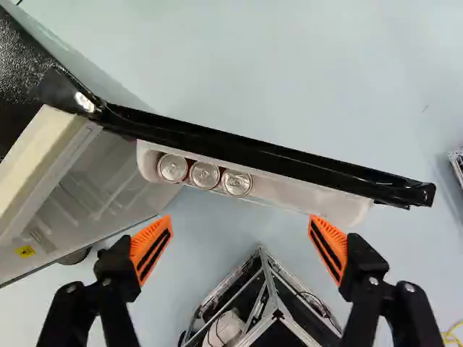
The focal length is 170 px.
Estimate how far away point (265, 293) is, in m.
0.60
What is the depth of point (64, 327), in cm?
8.1
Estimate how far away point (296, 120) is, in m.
1.01
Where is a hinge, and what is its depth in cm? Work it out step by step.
Location: (65, 92)
Edge pixels: (60, 108), (79, 83)
Apparent size = sqrt((79 - 60)**2 + (108 - 83)**2) = 31 px
Physical size ~ 4.2 cm
Distance from the camera = focal length * physical size / apparent size = 170 * 4.2 / 31 = 23.0 cm
